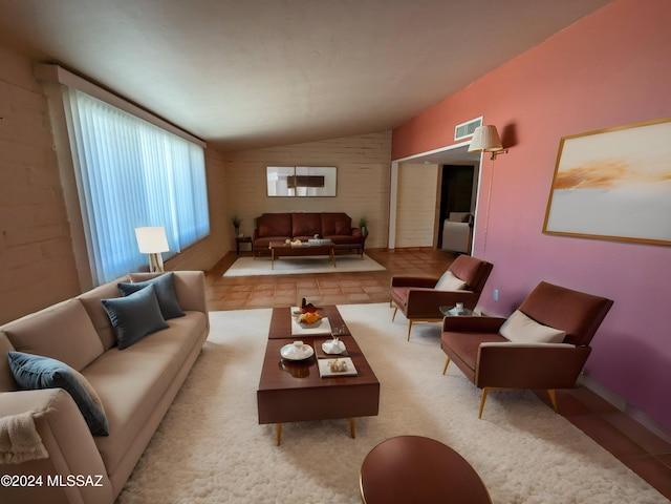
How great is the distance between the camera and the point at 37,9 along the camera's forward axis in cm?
158

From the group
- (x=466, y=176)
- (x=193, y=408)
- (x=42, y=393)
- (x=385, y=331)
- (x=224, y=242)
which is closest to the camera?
(x=42, y=393)

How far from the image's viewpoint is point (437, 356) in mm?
2818

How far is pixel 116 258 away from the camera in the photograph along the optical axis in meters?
2.92

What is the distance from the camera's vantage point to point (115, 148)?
9.67ft

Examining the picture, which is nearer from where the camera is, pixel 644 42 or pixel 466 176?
pixel 644 42

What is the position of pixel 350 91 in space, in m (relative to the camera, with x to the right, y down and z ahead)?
(0.20, -2.06, 3.84)

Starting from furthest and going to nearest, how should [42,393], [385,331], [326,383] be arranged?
[385,331]
[326,383]
[42,393]

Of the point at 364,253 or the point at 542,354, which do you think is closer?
the point at 542,354

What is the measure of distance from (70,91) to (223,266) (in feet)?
13.3

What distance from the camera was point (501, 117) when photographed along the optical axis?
135 inches

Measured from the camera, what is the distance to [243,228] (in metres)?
7.51

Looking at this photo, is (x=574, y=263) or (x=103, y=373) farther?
(x=574, y=263)

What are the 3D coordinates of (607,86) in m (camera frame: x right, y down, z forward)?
(2.07, -1.25, 2.27)

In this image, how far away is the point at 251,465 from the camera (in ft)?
5.50

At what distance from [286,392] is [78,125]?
2.68 meters

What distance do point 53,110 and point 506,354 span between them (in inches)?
147

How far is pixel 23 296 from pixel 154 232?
46.1 inches

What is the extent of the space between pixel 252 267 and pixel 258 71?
12.7ft

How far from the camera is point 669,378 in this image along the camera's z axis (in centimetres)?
191

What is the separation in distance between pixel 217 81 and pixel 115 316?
2.25 meters

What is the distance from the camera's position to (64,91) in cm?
231

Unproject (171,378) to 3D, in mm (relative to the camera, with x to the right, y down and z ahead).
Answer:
(-1117, 860, 2031)
